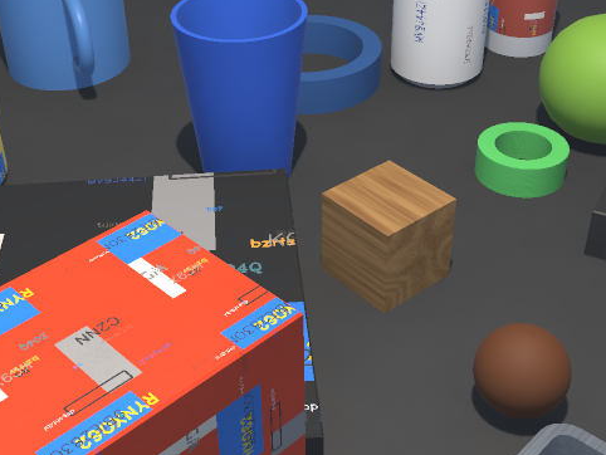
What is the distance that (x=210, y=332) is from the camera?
23.6 cm

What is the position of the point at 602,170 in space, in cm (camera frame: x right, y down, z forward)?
(17.4, -3.3, 56.1)

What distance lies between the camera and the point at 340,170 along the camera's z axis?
22.21 inches

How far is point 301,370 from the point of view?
25.3 cm

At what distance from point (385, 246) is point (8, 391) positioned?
0.24 m

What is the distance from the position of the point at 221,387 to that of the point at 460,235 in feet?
0.99

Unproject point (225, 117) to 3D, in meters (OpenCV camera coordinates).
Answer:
(-0.041, -0.058, 0.506)

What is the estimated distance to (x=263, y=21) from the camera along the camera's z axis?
537 millimetres

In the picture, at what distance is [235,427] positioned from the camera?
242 millimetres

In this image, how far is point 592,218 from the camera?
483mm

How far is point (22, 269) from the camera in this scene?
44.7 centimetres

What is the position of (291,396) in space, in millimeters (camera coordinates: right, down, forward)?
(-3, 45, 255)

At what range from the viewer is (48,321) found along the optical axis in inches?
9.45

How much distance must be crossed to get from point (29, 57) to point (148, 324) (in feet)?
1.46

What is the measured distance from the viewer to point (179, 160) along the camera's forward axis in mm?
575
